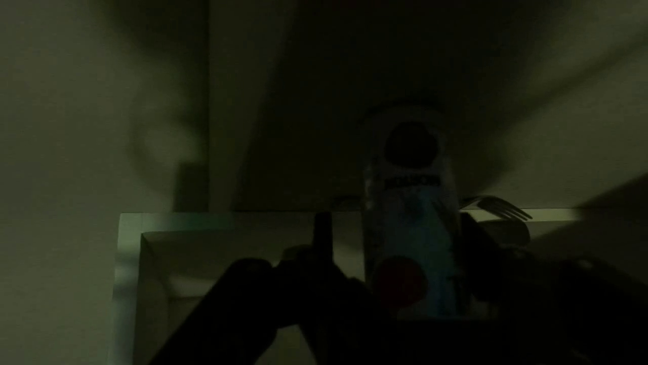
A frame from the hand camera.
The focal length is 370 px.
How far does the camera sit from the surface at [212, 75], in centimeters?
Approx. 13.1 cm.
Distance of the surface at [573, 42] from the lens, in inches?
Approx. 5.2 in.
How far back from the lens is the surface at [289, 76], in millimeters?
Approx. 134 mm.
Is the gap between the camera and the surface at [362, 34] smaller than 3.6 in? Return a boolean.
False
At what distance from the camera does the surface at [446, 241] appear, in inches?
Approx. 5.5 in.
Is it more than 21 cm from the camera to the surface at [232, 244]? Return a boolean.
True
